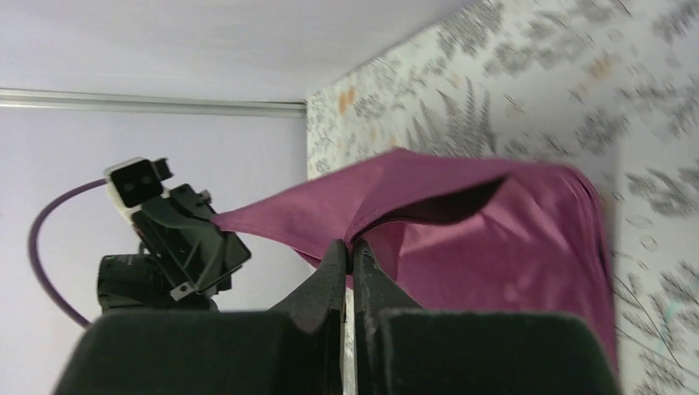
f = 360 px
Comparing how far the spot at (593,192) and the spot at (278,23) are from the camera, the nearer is the spot at (593,192).
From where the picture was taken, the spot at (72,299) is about 71 centimeters away.
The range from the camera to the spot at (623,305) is 18 centimeters.
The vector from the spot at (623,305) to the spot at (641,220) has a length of 5 centimeters.
